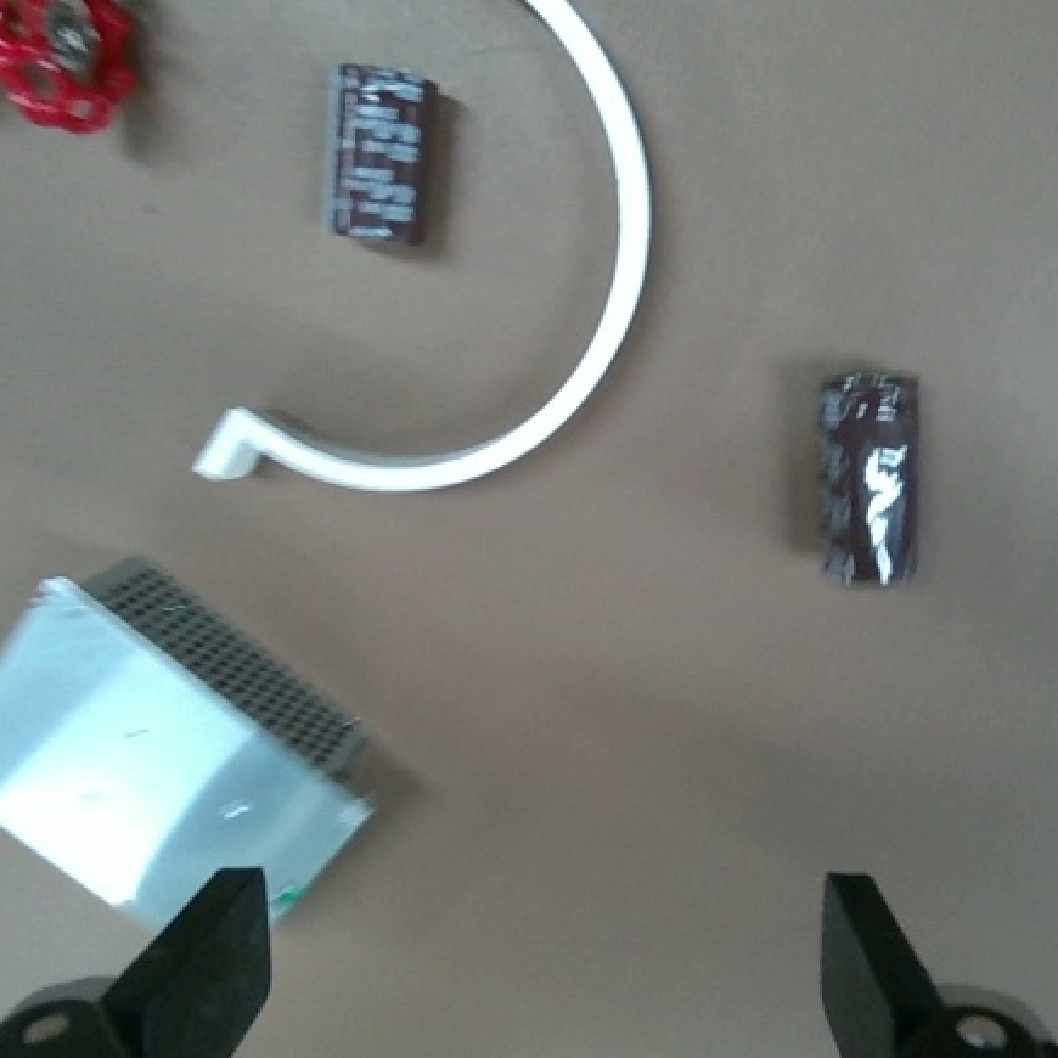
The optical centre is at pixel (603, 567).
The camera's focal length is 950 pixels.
1. Please state where the white curved bracket is relative to the camera as three numbers (x, y, z) in cm, using axes x right, y down, z forward.
(-11.3, -4.2, 29.8)
2. position of the dark cylindrical capacitor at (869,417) wrt camera, x right, y down, z forward, units cm?
(7.9, -4.5, 28.0)
3. Taking the camera as the origin, where is the red valve handle? Express it as x, y, z in cm along x right, y down, z forward.
(-15.0, -13.2, 26.0)
